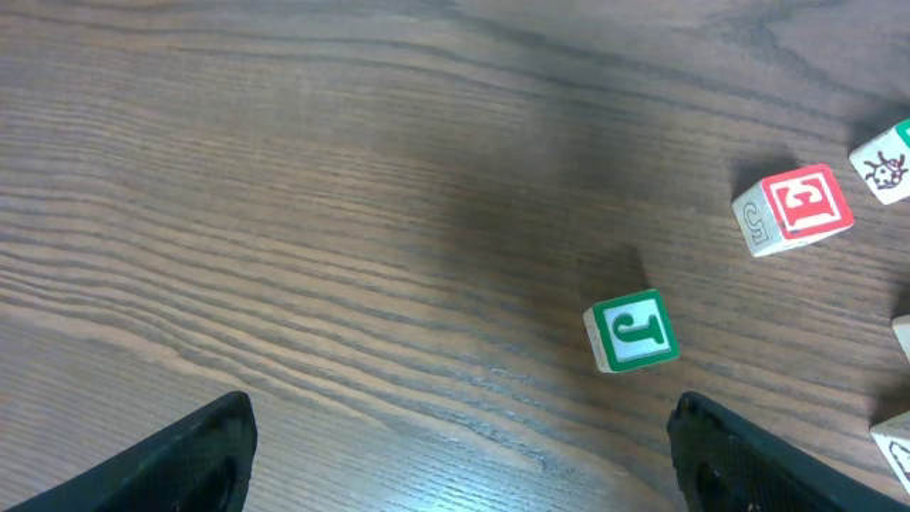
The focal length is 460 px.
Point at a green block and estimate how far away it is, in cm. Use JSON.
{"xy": [627, 320], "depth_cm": 19.7}
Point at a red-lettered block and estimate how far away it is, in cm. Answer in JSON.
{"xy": [791, 211], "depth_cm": 19.8}
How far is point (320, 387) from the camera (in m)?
0.238
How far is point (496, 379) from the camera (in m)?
0.227
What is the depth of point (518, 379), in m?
0.226
